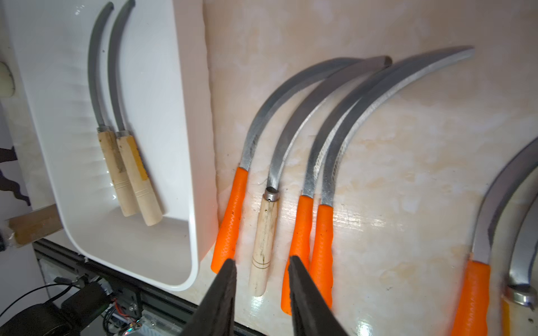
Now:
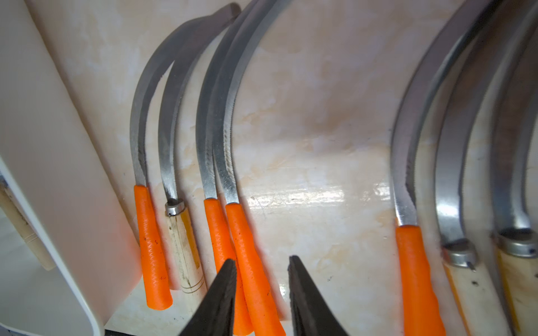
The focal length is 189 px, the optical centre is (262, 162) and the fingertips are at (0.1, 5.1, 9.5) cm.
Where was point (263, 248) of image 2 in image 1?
[336, 248]
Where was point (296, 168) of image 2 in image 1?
[393, 192]
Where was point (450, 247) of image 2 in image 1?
[514, 288]
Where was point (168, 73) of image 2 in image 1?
[310, 91]
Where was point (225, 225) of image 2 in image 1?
[310, 221]
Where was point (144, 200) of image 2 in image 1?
[242, 181]
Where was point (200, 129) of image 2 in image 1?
[319, 139]
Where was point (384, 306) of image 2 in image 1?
[431, 324]
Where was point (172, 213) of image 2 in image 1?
[270, 199]
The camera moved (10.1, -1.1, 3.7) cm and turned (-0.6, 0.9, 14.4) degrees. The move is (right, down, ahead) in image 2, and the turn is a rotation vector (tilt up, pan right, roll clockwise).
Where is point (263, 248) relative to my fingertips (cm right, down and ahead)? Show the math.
In image 1: (336, 248)
Lens distortion: small
With the camera's turn undone = (336, 248) rotated by (0.6, -0.9, -14.4) degrees = (351, 225)
Disparity in x = 351 - 263 = 88 px
Pixels from centre = 351 - 262 = 89 px
Depth = (focal length * move right - pixels from centre * move ahead) / disparity = (189 * 10.1 - 89 * 3.7) / 88 = (1908.9 - 329.3) / 88 = 1579.6 / 88 = 17.9 cm
Right of the camera ≈ 0.1 cm
Down from the camera ≈ 7.6 cm
Offset = (right, down, depth) - fingertips = (0.1, 7.6, 17.9) - (0.1, 5.1, 9.5) = (0.0, 2.5, 8.4) cm
Between the fingers? no
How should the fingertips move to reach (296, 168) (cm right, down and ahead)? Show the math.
In image 1: (393, 192)
Lens distortion: small
With the camera's turn undone = (393, 192) rotated by (0.6, -0.9, -14.4) degrees = (392, 157)
Disparity in x = 392 - 296 = 96 px
Pixels from centre = 392 - 262 = 130 px
Depth = (focal length * move right - pixels from centre * move ahead) / disparity = (189 * 10.1 - 130 * 3.7) / 96 = (1908.9 - 481) / 96 = 1427.9 / 96 = 14.9 cm
Right of the camera = (x - centre x) * depth / focal length = (296 - 262) * 14.9 / 189 = 2.7 cm
Down from the camera = (y - centre y) * depth / focal length = (168 - 162) * 14.9 / 189 = 0.5 cm
Offset = (right, down, depth) - fingertips = (2.7, 0.5, 14.9) - (0.1, 5.1, 9.5) = (2.6, -4.6, 5.4) cm
Between the fingers? no
